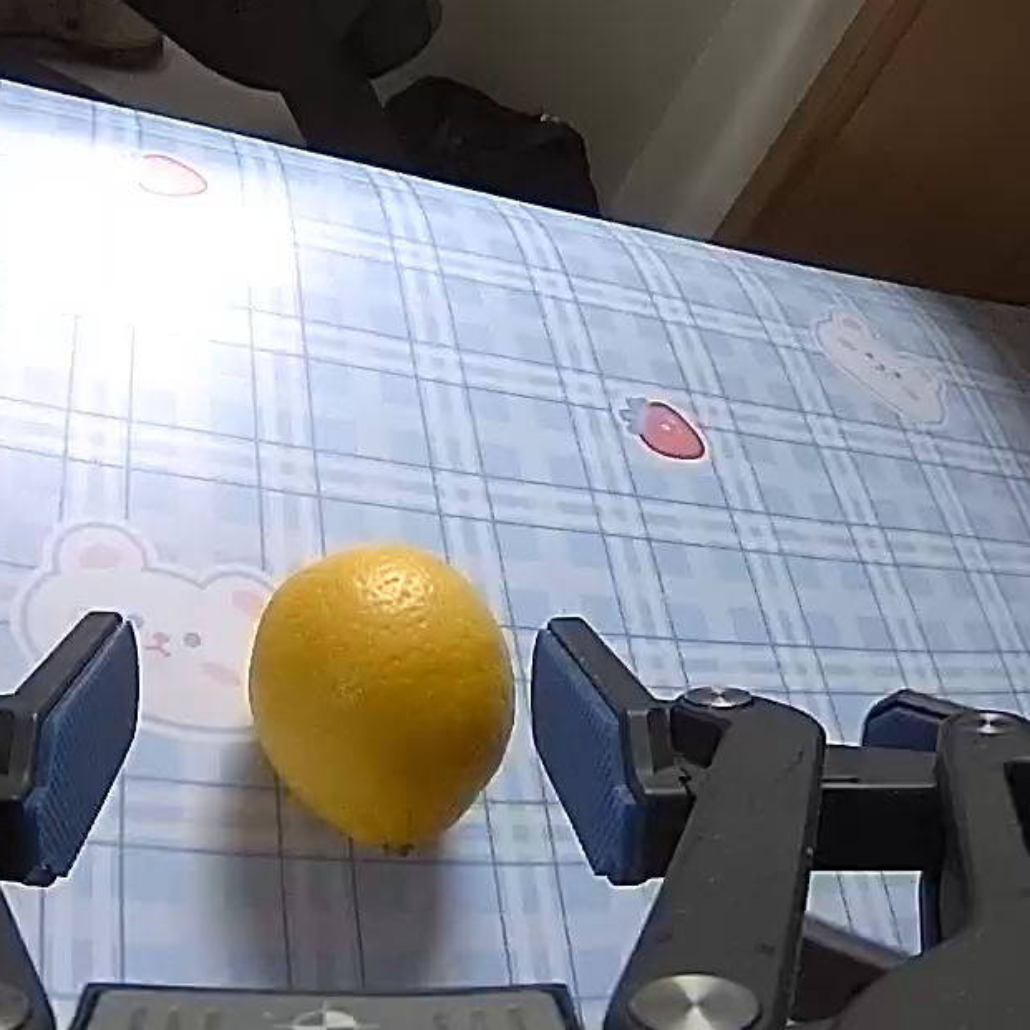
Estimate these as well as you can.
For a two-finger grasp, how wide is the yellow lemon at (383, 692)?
around 2.2 inches
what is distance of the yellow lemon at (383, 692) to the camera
around 8.6 inches
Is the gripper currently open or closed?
The gripper is open.
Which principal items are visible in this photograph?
A yellow fruit, a patterned tabletop, gripper jaws
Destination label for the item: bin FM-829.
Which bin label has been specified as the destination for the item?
The specified destination is bin FM-829.
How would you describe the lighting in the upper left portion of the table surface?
Overexposed, with strong glare
